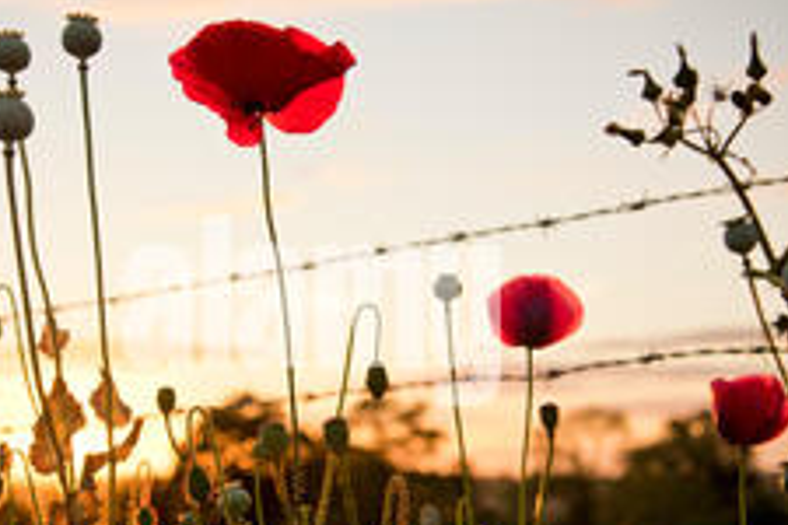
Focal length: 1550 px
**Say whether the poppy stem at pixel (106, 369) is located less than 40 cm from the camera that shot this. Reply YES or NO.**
NO

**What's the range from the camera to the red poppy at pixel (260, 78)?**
Depth: 89.6 cm.

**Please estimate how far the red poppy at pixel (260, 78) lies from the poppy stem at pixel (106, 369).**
Roughly 19.7 cm.

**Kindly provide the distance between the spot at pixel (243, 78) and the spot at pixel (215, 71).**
Straight line: 1.7 cm.

